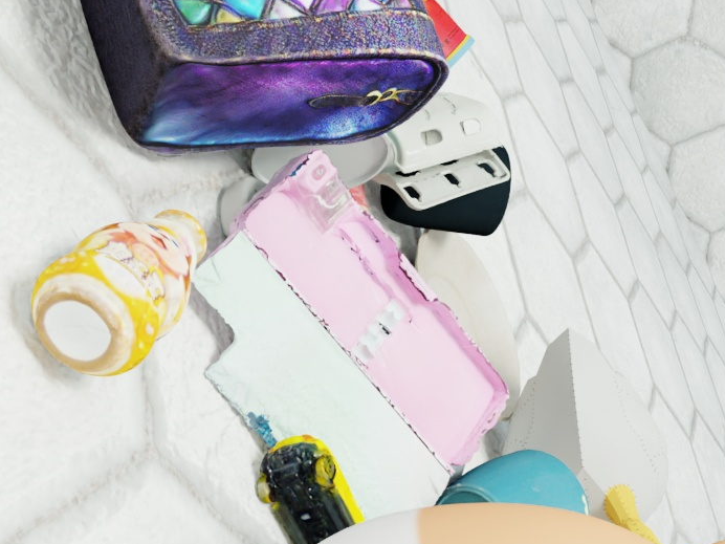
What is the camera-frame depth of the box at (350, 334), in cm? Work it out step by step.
Opposite edges: (231, 224), (446, 488)
True size across the view ≈ 21.8 cm
Apparent size = √((446 - 231)² + (488 - 224)²) = 340 px
Focal length ≈ 960 px
Depth = focal length × true size / apparent size = 960 × 21.8 / 340 = 61.6 cm
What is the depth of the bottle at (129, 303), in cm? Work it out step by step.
Opposite edges: (32, 292), (190, 292)
True size across the view ≈ 8.0 cm
Apparent size = 190 - 32 = 158 px
Depth = focal length × true size / apparent size = 960 × 8.0 / 158 = 48.6 cm
